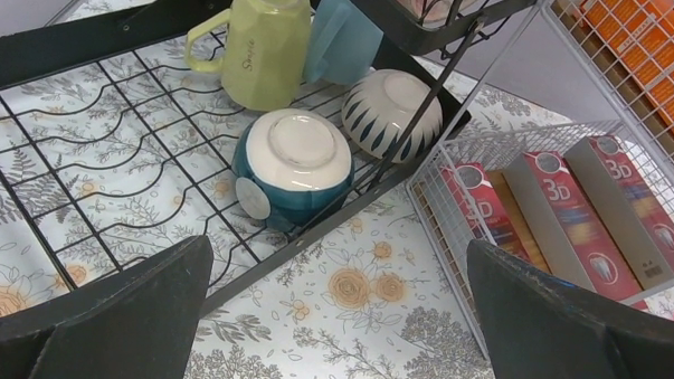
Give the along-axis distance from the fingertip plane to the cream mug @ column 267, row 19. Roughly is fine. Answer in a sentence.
Ignoring sideways offset, the cream mug @ column 267, row 19 is ahead of the fingertips along the gripper's pointing direction by 28 cm.

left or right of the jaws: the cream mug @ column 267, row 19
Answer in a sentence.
With respect to the fingers, the cream mug @ column 267, row 19 is located on the left.

